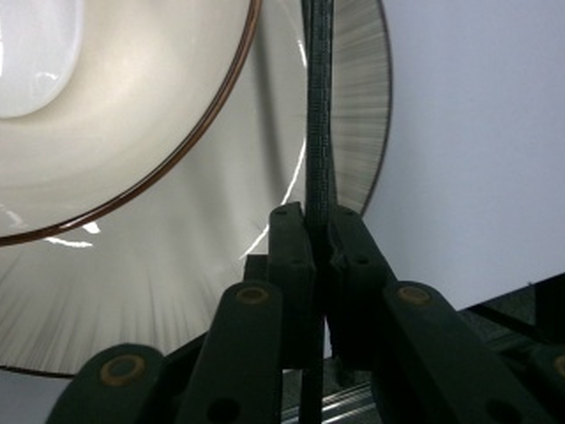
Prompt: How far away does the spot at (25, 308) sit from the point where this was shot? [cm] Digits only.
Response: 13.1

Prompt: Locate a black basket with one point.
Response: no black basket in this image

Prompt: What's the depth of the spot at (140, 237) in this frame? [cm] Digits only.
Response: 14.3

